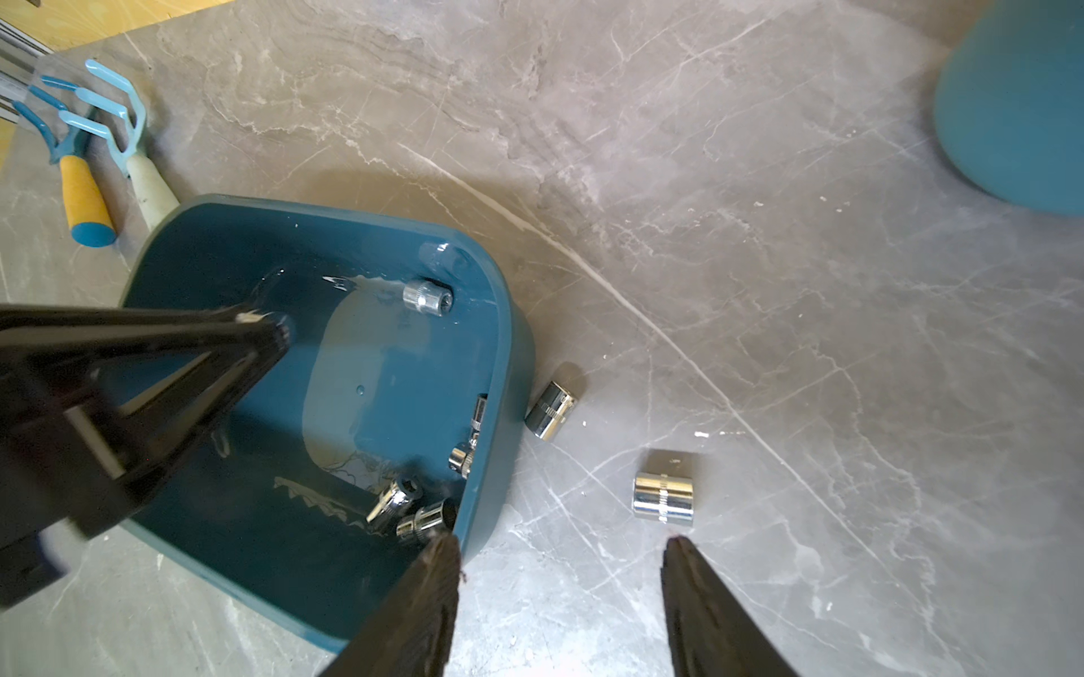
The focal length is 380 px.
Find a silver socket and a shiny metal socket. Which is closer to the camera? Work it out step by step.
Silver socket: pixel (427, 297), depth: about 22.1 cm
Shiny metal socket: pixel (660, 492), depth: about 17.2 cm
Comparison: 17.2 < 22.1
Closer to the camera: shiny metal socket
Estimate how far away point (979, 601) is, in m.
0.149
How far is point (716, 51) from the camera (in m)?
0.221
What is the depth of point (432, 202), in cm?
25.5
